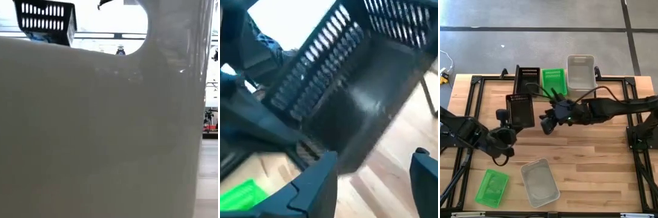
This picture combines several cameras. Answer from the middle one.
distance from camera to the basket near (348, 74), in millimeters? 270 mm
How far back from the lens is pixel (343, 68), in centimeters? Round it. 27 cm
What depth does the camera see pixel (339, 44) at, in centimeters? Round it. 27 cm
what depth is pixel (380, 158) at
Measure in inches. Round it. 17 in
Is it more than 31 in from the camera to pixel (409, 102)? no
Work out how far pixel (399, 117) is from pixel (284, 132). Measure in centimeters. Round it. 30 cm
